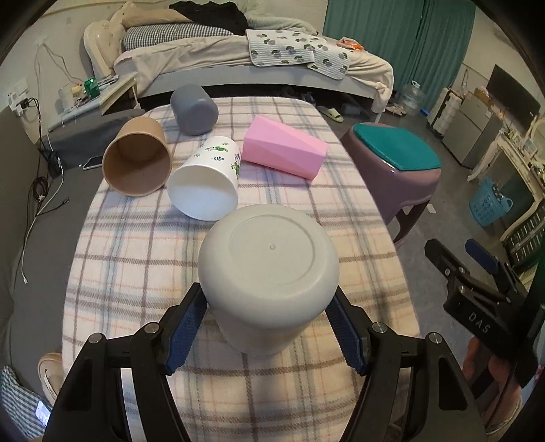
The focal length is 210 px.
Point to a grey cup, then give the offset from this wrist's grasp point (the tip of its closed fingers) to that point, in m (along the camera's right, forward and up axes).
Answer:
(193, 109), offset (-0.107, 0.137, 0.224)

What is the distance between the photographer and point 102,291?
166 mm

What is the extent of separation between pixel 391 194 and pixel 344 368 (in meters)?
0.420

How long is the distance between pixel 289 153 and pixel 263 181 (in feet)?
0.162

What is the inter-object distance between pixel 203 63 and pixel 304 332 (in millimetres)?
1432

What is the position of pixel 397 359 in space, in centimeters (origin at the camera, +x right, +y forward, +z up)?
(4.7, 5.3, -4.5)

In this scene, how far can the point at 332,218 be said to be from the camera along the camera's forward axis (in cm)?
23.7

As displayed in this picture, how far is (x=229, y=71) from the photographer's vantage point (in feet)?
3.281

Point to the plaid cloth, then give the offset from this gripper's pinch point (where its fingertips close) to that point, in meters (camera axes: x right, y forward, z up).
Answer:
(136, 272), offset (-0.131, 0.053, -0.005)

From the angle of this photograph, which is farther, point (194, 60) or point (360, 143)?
point (194, 60)

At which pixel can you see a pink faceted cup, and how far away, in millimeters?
(282, 149), 233 millimeters

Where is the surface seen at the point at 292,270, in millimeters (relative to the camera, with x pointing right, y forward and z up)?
(12, 86, -15)

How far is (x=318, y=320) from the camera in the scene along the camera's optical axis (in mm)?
175

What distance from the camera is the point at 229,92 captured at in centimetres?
140.7

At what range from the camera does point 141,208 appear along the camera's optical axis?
226mm

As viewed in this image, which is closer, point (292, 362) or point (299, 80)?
point (292, 362)

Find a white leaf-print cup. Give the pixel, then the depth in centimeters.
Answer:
(207, 187), 19.1 centimeters

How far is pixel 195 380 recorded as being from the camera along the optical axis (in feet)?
0.450

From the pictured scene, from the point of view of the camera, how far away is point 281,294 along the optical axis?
7.9 centimetres

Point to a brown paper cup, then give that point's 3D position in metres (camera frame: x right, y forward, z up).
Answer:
[138, 163], at (-0.191, 0.264, 0.106)

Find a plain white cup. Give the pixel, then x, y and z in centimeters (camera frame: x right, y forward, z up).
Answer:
[268, 272], at (0.2, 8.5, -1.6)

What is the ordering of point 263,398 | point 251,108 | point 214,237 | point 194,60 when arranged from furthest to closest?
1. point 194,60
2. point 251,108
3. point 263,398
4. point 214,237

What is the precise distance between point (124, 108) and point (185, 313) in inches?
54.01
